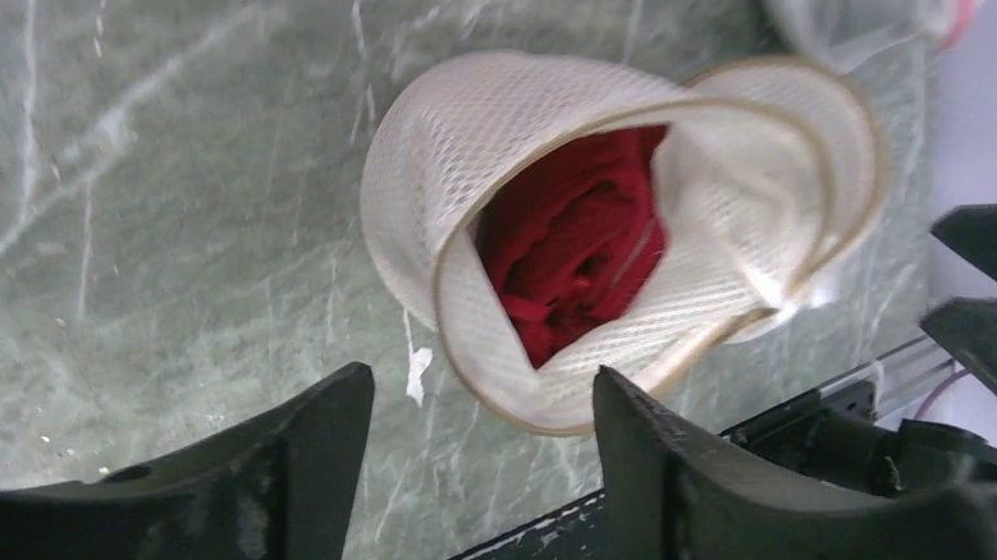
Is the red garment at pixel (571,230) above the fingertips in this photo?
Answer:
yes
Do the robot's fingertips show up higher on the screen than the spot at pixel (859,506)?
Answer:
yes
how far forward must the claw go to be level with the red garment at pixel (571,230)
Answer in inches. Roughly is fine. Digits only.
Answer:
4
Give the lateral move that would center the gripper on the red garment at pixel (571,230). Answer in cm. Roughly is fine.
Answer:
right: 3
